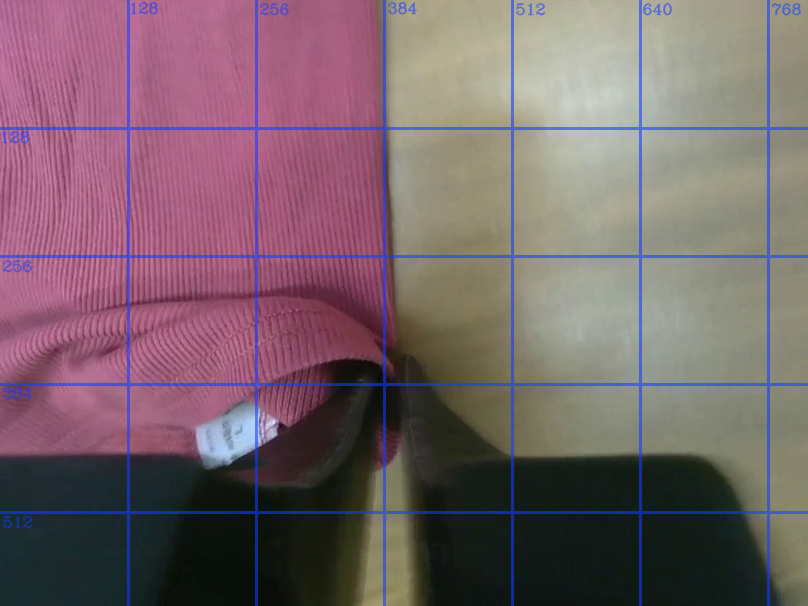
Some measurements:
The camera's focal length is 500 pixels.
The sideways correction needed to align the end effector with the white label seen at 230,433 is 4.7 centimeters left.
